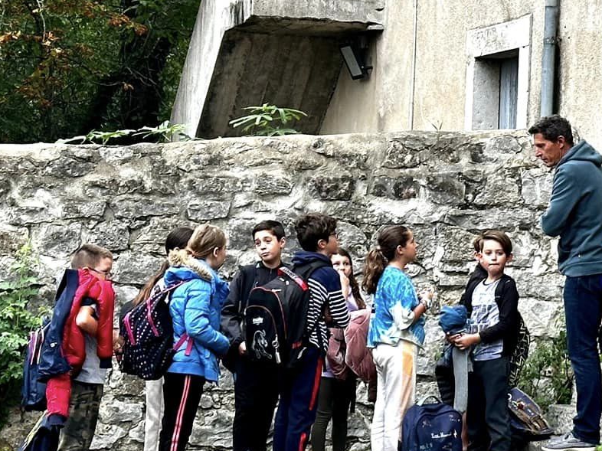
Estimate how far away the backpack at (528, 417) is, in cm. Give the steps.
Edges: (510, 388), (538, 440)
Real size ≈ 32.2 cm
Apparent size = √((538 − 510)² + (440 − 388)²) = 59 px
Focal length ≈ 1670 px
Depth = focal length × real size ÷ apparent size = 1670 × 32.2 ÷ 59 = 911.4 cm
